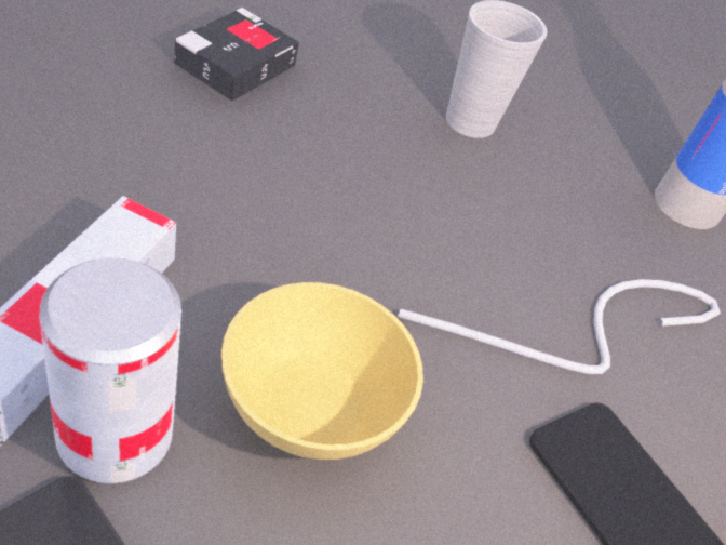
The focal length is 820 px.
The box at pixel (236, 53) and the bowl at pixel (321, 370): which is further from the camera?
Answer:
The box
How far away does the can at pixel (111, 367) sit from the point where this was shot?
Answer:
371 millimetres
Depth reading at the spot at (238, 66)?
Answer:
701 millimetres
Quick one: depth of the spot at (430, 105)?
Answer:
768 millimetres
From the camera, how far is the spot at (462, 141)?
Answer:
740 millimetres
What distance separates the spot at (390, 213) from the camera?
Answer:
655 millimetres
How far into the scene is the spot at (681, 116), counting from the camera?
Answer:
844 millimetres
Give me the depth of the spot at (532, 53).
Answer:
683 millimetres
